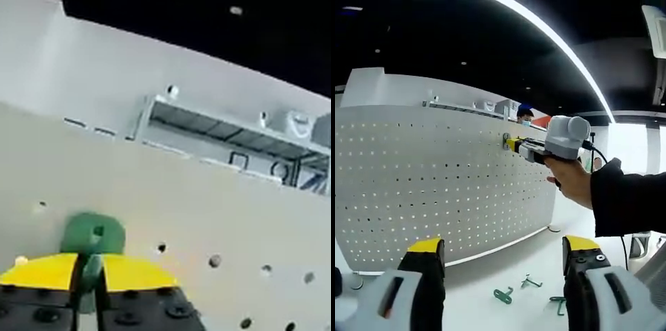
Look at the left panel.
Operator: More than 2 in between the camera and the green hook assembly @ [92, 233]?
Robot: yes
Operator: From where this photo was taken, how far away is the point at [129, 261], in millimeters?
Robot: 115 mm
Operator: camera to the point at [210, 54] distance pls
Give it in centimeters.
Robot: 299.8 cm
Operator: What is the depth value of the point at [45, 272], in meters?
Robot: 0.093 m
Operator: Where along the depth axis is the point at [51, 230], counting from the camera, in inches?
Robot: 5.0 in
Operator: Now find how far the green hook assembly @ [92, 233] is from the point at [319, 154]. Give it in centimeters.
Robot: 266.1 cm
